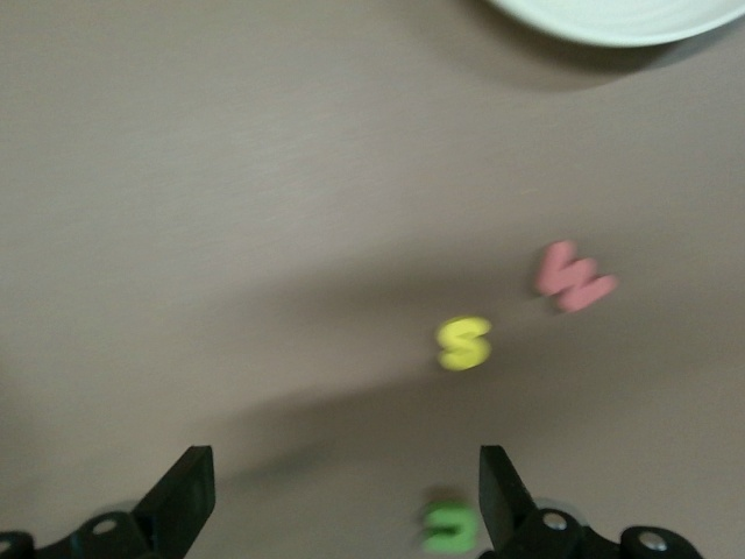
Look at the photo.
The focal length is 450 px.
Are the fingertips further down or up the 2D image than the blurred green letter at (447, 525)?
up
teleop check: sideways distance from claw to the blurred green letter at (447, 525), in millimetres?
47 to the right
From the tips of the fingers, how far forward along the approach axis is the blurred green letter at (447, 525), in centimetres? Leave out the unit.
6.3
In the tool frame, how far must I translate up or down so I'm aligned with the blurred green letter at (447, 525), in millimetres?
69 down
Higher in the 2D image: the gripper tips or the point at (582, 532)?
the gripper tips
